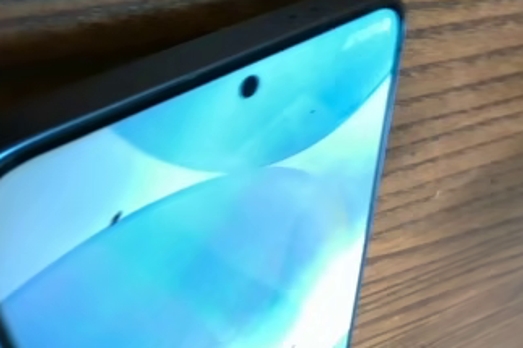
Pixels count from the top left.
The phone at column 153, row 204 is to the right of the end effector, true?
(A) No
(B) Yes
(A)
